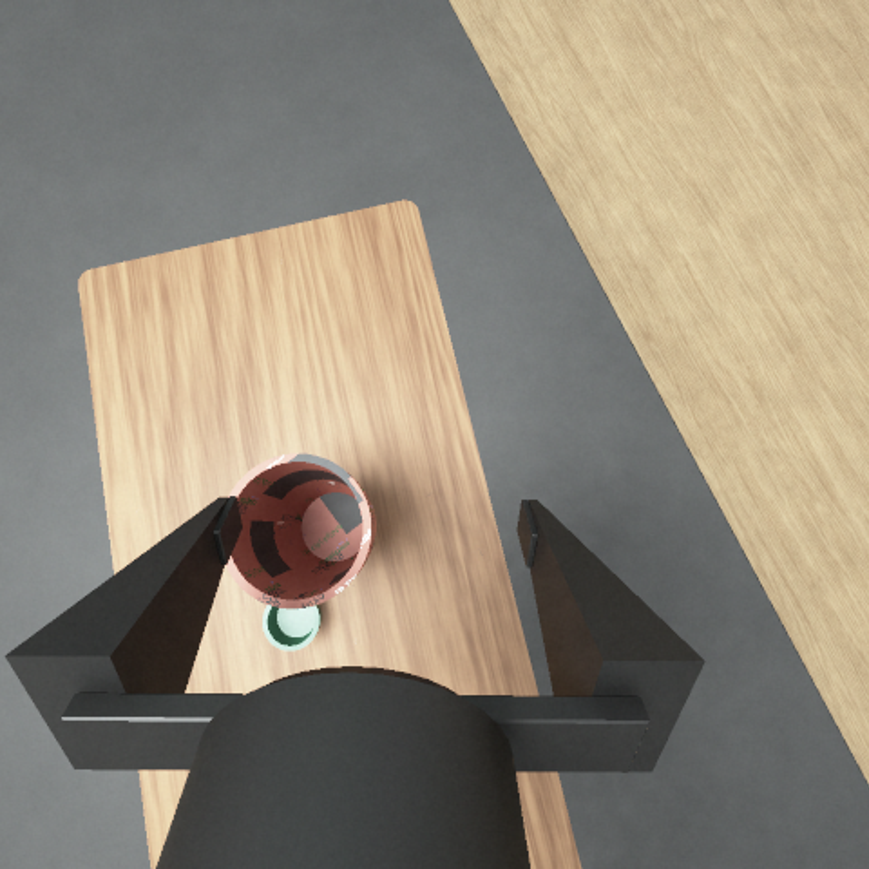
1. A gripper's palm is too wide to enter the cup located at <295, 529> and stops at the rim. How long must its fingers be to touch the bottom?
0.088 m
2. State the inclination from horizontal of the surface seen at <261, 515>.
86 degrees
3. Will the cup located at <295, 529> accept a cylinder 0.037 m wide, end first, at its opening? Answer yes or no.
yes
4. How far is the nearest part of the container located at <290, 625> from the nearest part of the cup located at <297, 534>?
0.014 m
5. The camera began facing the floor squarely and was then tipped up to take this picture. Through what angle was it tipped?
9 degrees
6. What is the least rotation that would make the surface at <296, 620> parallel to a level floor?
0 degrees
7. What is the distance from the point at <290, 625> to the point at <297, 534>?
0.050 m
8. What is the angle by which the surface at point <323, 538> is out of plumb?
90 degrees
